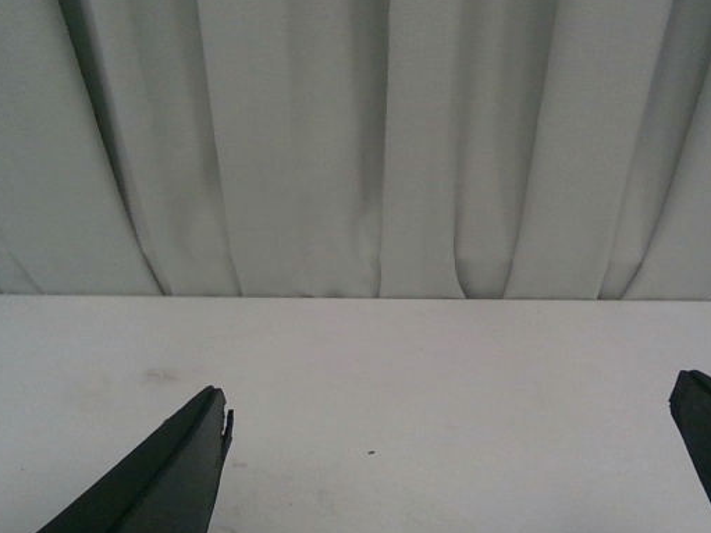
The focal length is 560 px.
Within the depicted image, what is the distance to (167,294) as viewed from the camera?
605mm

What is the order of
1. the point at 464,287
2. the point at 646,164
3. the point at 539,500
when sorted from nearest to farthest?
the point at 539,500
the point at 646,164
the point at 464,287

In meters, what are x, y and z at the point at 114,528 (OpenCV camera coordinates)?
(-0.029, 0.032, 0.069)

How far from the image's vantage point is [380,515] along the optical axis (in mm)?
367

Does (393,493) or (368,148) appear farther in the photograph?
(368,148)

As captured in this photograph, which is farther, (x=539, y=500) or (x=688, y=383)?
(x=539, y=500)

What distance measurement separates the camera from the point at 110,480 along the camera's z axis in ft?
0.25

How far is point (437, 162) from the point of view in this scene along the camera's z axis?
0.47 metres

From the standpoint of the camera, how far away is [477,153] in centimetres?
47.1

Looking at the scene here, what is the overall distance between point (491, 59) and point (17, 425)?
18.89 inches

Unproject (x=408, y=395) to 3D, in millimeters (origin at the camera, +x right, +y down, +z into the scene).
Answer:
(45, 108, 463)

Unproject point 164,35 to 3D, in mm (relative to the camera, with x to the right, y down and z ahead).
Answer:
(-148, -180, 436)

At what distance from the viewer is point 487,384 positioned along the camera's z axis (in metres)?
0.47

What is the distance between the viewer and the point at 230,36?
41.7 centimetres

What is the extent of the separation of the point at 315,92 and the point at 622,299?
14.96 inches

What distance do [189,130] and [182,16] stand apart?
9.2 cm

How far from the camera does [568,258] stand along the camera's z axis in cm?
52.2

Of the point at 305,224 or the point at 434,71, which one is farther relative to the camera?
the point at 305,224

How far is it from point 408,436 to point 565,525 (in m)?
0.13

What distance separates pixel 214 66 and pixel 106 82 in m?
0.10

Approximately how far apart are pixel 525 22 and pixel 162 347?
425 mm

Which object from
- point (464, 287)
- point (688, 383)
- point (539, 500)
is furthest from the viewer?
point (464, 287)

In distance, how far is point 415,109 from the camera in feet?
1.43
